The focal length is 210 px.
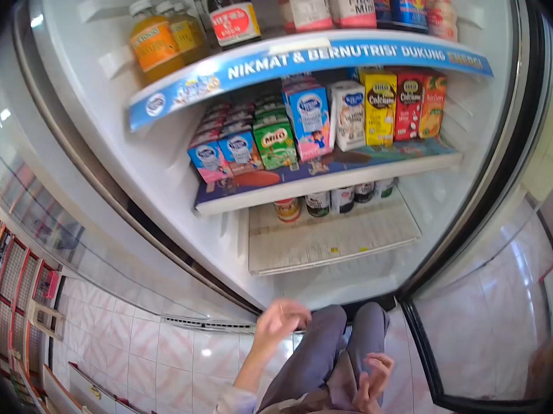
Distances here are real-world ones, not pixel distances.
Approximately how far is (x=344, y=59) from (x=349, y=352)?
2.130 ft

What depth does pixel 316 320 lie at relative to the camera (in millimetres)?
543

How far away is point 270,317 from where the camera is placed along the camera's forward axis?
0.309 metres

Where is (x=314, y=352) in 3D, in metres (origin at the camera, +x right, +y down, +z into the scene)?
(0.100, 0.386, 0.460)

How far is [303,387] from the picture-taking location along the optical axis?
39.5cm

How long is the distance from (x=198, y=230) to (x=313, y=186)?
0.636 ft

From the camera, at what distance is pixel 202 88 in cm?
15.8

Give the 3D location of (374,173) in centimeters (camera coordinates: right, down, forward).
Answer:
(13.8, -4.8, 27.6)

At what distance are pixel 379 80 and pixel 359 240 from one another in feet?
1.253

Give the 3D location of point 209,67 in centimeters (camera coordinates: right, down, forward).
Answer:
(-6.0, -12.6, 15.4)

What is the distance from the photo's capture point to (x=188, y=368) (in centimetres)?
96.2

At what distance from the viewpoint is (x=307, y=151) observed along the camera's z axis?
31.3 cm

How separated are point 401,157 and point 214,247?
0.354 m

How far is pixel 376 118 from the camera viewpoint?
0.280 m

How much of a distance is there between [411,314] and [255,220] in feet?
2.227

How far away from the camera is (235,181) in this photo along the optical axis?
333 millimetres

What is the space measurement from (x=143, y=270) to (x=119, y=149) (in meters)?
0.269

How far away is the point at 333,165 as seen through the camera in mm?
307
